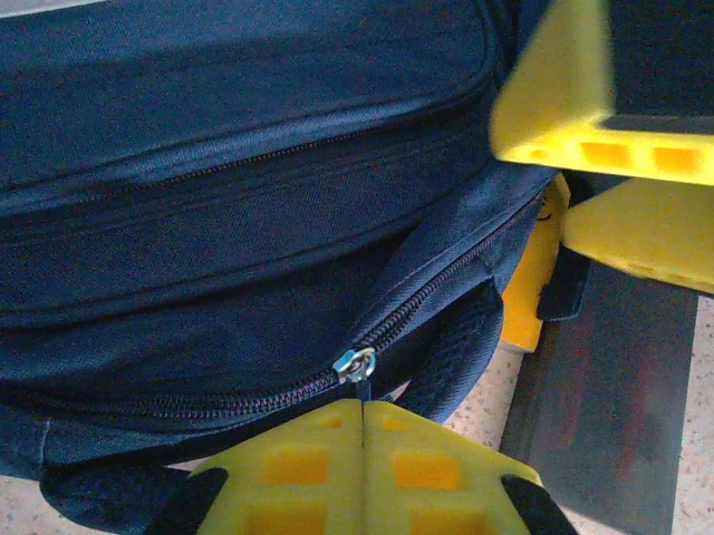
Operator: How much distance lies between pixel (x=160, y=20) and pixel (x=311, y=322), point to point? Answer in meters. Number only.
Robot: 0.122
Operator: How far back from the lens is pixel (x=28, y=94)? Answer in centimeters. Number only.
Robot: 14.1
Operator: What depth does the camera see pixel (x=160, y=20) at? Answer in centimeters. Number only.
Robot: 15.6
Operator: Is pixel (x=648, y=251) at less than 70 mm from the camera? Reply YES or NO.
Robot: NO
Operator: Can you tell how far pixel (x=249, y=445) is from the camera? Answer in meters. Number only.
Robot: 0.070
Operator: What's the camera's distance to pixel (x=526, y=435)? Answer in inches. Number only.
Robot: 7.4
